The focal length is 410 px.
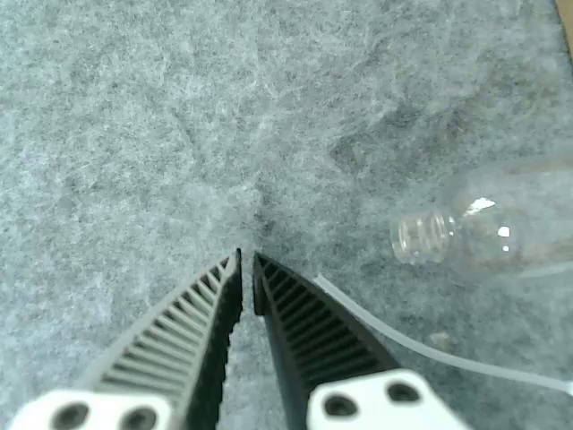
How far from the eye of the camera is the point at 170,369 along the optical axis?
3.40 inches

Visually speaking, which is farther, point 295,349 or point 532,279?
point 532,279

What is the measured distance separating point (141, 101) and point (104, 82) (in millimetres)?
17

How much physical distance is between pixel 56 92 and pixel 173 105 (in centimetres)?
4.8

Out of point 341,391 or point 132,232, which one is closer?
point 341,391

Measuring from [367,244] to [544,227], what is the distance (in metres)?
0.064

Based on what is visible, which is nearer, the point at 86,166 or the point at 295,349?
the point at 295,349

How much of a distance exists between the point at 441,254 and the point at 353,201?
0.132 ft

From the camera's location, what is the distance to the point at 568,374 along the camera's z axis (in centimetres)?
16.0

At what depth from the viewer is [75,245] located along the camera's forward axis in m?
0.164

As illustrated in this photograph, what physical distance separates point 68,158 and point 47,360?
0.262 feet

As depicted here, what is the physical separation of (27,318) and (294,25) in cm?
15.7

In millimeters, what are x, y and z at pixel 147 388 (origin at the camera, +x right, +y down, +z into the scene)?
(-26, 35, 81)

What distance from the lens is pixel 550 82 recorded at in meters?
0.164

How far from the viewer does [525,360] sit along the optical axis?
0.530 feet

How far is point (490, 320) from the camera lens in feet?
0.532

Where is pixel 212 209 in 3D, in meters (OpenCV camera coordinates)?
(-0.027, -0.001, 0.165)

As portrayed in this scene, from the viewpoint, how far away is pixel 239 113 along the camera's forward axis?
166 millimetres

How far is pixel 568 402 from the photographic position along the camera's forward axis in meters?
0.160

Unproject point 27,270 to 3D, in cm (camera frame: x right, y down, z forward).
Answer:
(-10.0, 2.4, 16.3)

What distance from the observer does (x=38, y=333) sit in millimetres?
160
